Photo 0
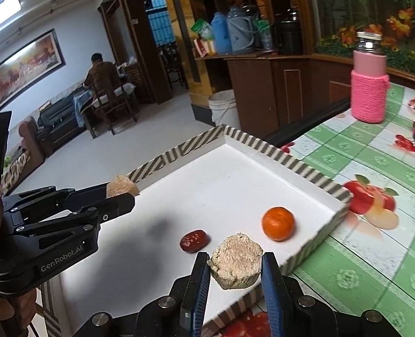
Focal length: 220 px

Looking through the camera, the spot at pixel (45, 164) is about 322 centimetres away.
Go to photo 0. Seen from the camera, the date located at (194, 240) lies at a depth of 21 centimetres.
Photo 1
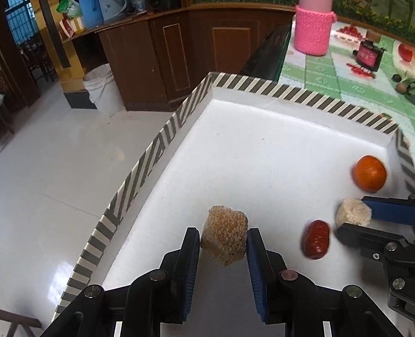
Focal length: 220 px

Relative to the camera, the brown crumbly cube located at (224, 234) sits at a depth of 11 centimetres.
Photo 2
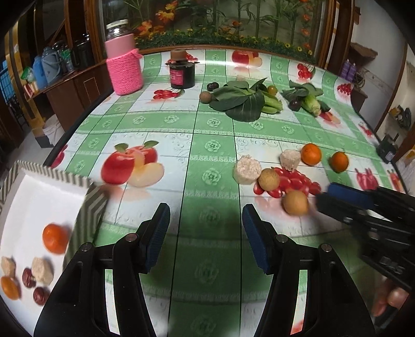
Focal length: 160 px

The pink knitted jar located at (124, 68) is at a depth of 26 centimetres.
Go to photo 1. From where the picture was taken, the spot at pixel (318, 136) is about 20 centimetres away.
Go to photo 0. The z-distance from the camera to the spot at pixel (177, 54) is 394 centimetres.
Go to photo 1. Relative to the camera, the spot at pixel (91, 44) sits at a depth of 141 centimetres.
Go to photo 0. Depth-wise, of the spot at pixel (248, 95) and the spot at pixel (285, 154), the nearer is the spot at pixel (285, 154).
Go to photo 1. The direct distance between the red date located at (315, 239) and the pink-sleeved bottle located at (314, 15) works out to 40 centimetres.
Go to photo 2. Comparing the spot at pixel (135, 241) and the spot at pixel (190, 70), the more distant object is the spot at pixel (190, 70).
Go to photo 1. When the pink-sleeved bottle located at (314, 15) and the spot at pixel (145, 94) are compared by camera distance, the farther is the spot at pixel (145, 94).
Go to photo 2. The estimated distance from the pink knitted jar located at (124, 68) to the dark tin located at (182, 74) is 13 centimetres.
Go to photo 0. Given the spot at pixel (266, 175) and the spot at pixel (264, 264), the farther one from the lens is the spot at pixel (266, 175).
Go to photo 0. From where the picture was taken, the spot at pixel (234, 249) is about 11 centimetres away.
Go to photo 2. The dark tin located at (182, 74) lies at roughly 29 centimetres from the camera.
